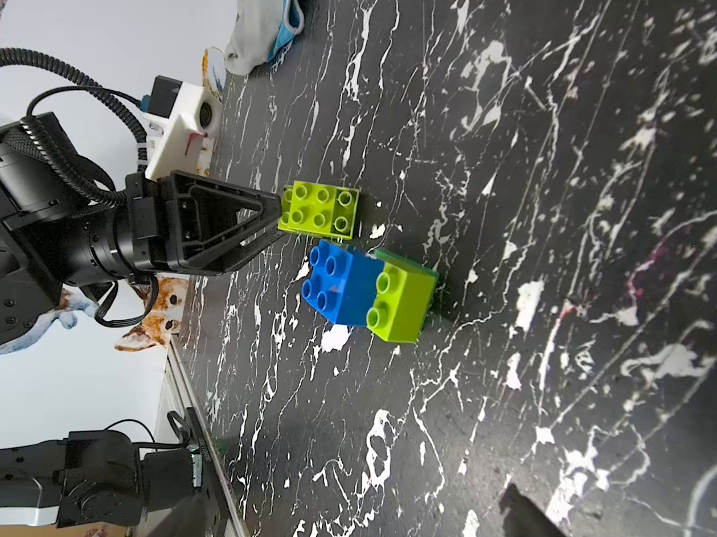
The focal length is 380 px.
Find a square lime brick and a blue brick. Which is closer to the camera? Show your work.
Square lime brick: at (316, 207), depth: about 26.6 cm
Blue brick: at (339, 288), depth: about 17.4 cm
Compare the depths: 17.4 < 26.6
Closer to the camera: blue brick
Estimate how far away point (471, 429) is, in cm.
17.7
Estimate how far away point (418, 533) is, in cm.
19.7
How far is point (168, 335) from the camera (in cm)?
71.6
